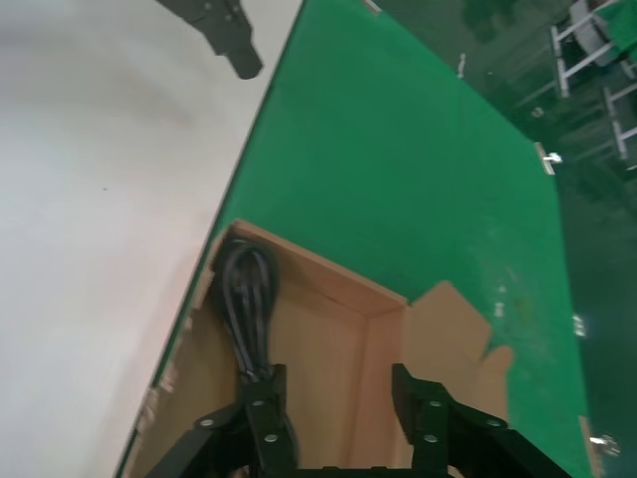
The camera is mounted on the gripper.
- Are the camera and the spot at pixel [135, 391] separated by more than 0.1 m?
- yes
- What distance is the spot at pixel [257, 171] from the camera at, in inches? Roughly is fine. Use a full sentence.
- The camera is separated from the spot at pixel [257, 171] by 16 in.
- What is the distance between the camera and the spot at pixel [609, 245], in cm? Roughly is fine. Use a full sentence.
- The spot at pixel [609, 245] is at a depth of 276 cm.
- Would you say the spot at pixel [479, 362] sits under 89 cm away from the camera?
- yes
